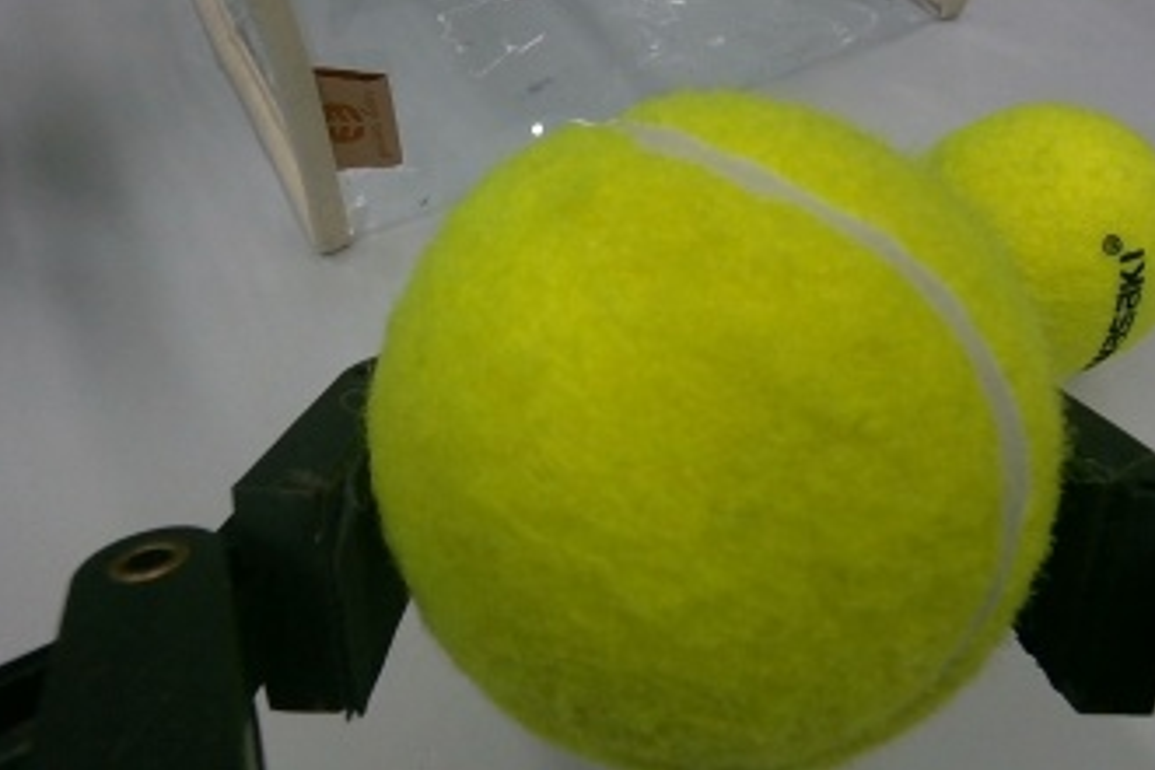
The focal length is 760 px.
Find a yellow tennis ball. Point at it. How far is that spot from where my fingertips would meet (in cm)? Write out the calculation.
Where the fingertips would meet: pixel (678, 397), depth ≈ 11.2 cm
Yellow tennis ball: pixel (1069, 183), depth ≈ 15.5 cm
Forward = object depth − fingertip depth = 15.5 − 11.2 = 4.3 cm
Right of the fingertips ≈ 8.4 cm
Down from the fingertips ≈ -4.1 cm
Straight-line distance = √(forward² + right² + down²) = √(4.3² + 8.4² + (-4.1)²) = 10.3 cm
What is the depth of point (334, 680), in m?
0.071
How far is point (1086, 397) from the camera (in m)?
0.201
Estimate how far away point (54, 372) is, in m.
0.204
